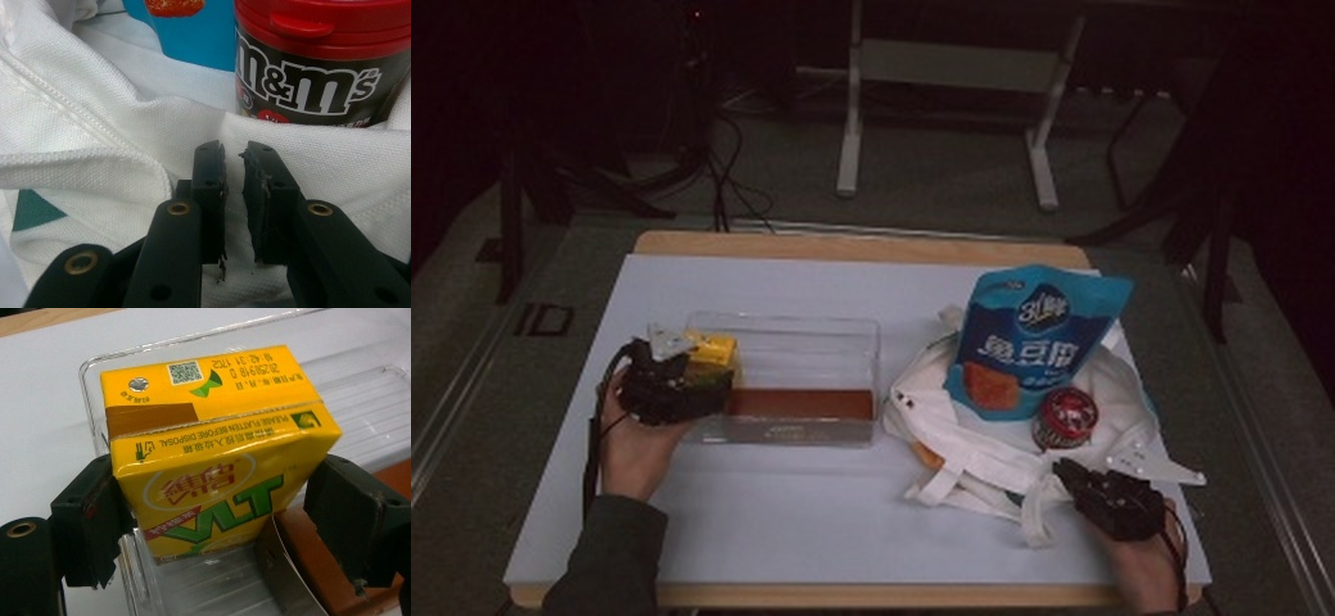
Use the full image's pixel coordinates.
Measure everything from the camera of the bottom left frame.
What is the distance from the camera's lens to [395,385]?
0.248 meters

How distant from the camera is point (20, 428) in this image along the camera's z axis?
0.719ft

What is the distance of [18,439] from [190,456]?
21.0 centimetres

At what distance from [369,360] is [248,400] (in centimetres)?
25.6

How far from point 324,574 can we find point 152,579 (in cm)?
9.6

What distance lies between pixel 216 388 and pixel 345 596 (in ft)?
0.296

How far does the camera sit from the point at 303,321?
29.7 cm

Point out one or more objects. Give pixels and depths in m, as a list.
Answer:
- yellow drink carton (212, 446): 0.062 m

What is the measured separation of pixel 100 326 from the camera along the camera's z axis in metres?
0.291

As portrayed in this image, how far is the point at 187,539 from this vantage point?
109 mm

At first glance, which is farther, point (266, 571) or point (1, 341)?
point (1, 341)

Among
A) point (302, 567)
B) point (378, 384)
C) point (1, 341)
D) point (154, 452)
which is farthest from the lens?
point (1, 341)

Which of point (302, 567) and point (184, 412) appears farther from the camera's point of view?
point (302, 567)

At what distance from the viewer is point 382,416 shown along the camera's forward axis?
9.06 inches

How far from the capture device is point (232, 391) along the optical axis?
2.70 inches

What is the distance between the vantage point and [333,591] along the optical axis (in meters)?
0.105

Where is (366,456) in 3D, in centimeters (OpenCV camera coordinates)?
(11.9, -0.4, 21.0)

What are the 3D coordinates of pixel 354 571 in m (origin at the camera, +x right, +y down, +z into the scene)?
(0.041, 0.030, 0.078)
